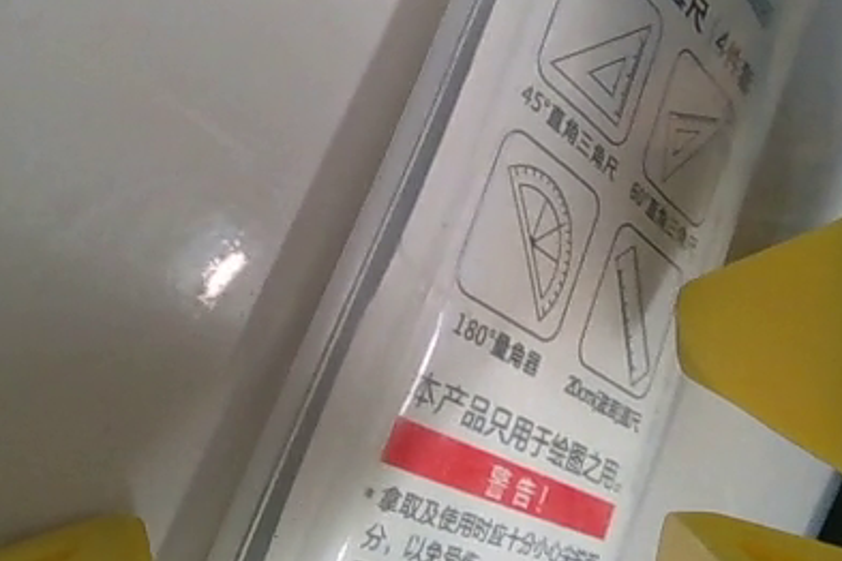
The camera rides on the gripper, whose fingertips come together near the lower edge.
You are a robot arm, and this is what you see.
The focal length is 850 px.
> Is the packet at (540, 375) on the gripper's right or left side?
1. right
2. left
1.
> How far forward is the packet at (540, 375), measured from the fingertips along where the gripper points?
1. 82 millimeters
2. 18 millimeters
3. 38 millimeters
3.
